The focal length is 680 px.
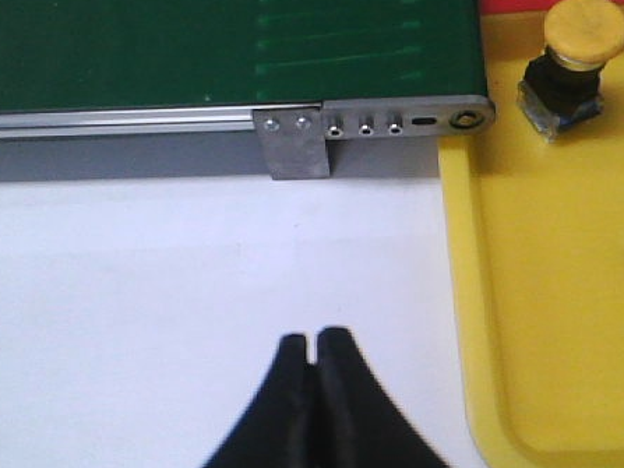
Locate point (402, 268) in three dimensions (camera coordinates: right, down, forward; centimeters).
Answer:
(4.7, 1.8, 35.6)

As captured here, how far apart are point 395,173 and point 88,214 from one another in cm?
17.6

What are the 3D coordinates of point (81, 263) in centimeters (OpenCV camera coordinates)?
(-12.6, 1.6, 37.9)

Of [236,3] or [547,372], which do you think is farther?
[236,3]

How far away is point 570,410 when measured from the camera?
1.039 ft

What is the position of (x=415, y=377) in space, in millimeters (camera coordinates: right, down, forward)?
(50, 69, 331)

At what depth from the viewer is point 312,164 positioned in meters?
0.367

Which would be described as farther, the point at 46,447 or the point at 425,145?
the point at 425,145

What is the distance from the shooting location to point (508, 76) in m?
0.394

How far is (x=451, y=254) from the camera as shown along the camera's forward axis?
32.8 cm

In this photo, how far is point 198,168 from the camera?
15.59 inches

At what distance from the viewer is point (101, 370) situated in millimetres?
352

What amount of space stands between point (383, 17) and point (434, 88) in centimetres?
5.1

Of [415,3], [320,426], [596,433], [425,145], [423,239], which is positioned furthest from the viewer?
[425,145]

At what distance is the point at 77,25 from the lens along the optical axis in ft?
1.158

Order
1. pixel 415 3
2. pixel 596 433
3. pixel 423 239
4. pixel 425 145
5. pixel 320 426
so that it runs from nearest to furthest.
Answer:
pixel 320 426
pixel 596 433
pixel 415 3
pixel 423 239
pixel 425 145

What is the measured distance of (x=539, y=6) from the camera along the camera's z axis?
1.222 feet

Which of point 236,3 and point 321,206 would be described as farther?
point 321,206

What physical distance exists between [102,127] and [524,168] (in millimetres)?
221

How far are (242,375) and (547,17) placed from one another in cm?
22.6

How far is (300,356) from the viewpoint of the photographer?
0.103 meters

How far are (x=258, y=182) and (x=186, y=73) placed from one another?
8.0 cm

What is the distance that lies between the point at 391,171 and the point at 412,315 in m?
0.084
